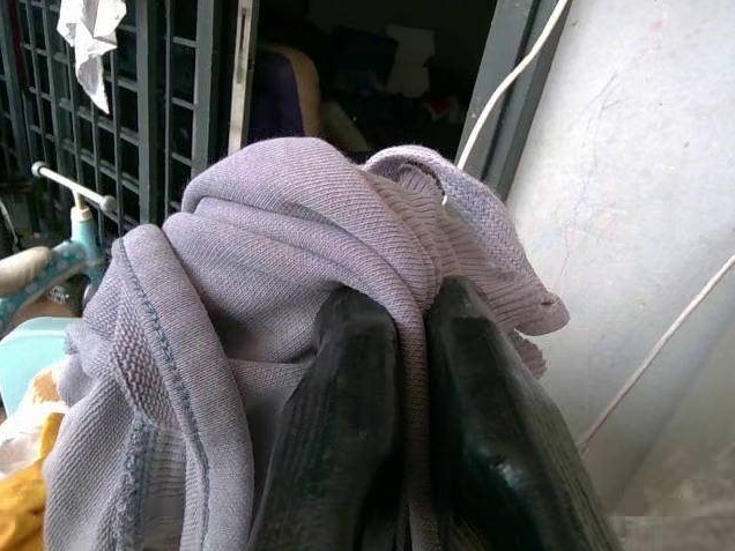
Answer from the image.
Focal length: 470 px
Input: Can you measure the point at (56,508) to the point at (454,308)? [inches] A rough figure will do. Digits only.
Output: 4
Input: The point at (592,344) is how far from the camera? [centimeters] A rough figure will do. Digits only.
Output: 71
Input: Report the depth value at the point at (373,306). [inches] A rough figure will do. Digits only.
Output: 3
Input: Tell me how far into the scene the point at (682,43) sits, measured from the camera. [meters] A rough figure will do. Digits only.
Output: 0.56
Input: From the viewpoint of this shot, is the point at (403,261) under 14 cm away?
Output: Yep
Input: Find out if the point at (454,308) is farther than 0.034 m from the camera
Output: Yep
